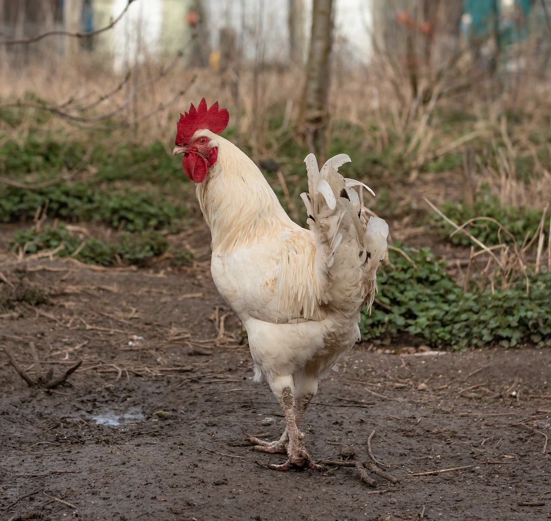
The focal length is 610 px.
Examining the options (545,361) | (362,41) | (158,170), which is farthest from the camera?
(362,41)

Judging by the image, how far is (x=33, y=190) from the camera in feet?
24.9

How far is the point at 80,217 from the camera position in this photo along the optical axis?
24.4ft

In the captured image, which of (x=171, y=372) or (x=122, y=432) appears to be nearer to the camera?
(x=122, y=432)

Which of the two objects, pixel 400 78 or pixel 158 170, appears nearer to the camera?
pixel 158 170

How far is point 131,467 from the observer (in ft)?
10.2

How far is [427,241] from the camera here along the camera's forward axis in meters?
6.91

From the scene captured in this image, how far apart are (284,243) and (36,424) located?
1919 millimetres

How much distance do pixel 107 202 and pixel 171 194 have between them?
0.94 m

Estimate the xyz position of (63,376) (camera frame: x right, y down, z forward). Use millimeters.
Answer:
(-1443, 793, 4145)

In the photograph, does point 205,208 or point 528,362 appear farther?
point 528,362

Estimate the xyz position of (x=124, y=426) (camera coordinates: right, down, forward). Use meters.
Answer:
(-0.96, 1.05, 3.88)

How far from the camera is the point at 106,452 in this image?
3324mm

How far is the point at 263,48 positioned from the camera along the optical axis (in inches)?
367

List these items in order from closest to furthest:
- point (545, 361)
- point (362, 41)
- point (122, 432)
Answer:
point (122, 432) < point (545, 361) < point (362, 41)

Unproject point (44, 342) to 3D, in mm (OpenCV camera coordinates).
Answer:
(-1846, 659, 4867)

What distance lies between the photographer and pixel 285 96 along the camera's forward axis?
416 inches

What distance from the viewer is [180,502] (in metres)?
2.76

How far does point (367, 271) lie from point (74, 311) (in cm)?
329

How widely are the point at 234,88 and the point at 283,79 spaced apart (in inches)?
68.9

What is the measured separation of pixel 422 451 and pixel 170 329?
2.64 metres

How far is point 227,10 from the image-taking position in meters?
10.1

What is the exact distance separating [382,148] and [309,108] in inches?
54.7
